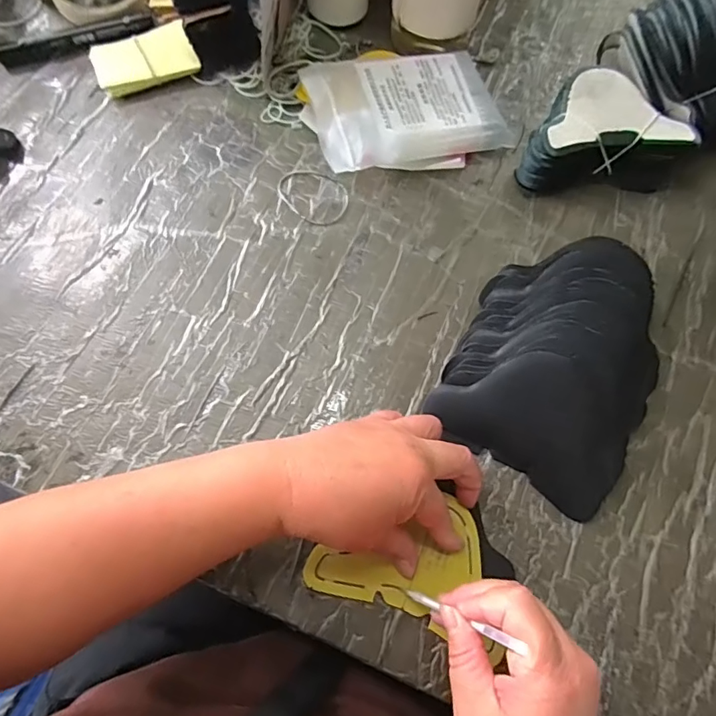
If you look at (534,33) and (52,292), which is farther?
(534,33)

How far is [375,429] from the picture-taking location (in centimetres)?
31.8

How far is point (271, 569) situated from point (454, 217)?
32.2 centimetres

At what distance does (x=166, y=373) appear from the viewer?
376 millimetres

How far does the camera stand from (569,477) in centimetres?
35.4

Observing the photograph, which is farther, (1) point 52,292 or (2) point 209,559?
(1) point 52,292

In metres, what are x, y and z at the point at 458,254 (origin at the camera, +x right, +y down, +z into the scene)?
(0.087, -0.090, 0.425)

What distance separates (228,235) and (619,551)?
388mm

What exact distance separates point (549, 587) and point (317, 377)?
0.221 meters

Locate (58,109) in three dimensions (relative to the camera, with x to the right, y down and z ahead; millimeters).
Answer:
(-275, -228, 449)

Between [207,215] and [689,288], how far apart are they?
42.2 centimetres

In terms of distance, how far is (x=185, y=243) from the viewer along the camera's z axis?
413 mm

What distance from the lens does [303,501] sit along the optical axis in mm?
268

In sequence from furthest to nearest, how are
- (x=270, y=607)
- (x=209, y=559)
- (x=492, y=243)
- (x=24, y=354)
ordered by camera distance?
(x=492, y=243), (x=24, y=354), (x=270, y=607), (x=209, y=559)

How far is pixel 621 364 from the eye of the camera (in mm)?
356

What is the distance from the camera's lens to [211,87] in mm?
467

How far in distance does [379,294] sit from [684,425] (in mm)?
260

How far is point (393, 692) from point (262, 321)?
11.15 inches

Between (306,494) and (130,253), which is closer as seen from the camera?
(306,494)

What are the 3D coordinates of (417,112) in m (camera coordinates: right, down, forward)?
(0.052, -0.216, 0.432)

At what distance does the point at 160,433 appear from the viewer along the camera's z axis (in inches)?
14.16

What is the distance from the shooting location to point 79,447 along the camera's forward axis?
1.154 ft

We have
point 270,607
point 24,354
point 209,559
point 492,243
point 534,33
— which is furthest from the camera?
point 534,33
